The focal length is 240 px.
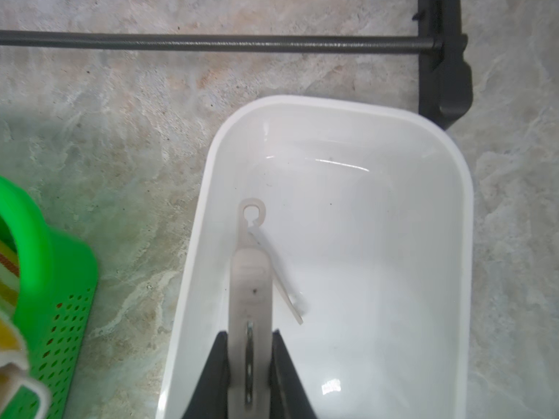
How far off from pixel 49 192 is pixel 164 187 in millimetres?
116

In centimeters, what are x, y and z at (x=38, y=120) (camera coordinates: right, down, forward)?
(-25.2, -8.6, 22.8)

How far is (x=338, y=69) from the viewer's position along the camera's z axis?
0.245 m

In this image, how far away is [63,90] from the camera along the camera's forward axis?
23.4 cm

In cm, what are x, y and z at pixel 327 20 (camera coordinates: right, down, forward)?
(4.8, -18.0, 25.4)

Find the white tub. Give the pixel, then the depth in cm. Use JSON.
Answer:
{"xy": [465, 177], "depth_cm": 16.4}

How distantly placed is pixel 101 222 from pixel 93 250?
0.025m

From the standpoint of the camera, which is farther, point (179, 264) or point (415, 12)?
point (415, 12)

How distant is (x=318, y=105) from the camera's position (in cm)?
16.7

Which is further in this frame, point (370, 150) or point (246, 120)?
point (370, 150)

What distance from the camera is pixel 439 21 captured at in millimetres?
234

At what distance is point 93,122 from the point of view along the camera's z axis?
230mm

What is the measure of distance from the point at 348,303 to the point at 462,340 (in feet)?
0.246

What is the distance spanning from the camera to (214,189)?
166 millimetres

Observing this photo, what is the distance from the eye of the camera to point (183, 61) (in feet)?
0.794

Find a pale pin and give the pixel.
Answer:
(249, 283)

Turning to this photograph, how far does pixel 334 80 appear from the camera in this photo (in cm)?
24.3

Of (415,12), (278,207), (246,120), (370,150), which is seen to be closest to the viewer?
(246,120)

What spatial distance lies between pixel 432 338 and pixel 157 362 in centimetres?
20.6
